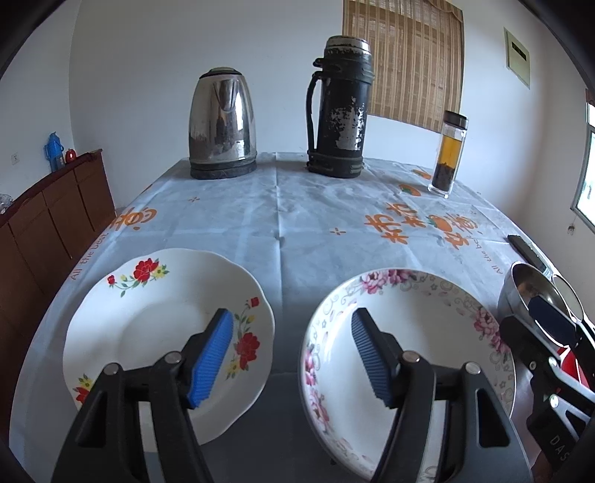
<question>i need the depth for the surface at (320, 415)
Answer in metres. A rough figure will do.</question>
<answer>0.10 m</answer>
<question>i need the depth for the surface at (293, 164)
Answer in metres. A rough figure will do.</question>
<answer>0.52 m</answer>
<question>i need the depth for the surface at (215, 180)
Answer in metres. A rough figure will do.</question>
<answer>0.43 m</answer>
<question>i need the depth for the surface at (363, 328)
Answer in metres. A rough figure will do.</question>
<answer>0.10 m</answer>
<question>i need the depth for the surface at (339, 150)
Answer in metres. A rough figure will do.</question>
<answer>0.43 m</answer>
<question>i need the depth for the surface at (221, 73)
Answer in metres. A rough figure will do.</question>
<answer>0.32 m</answer>
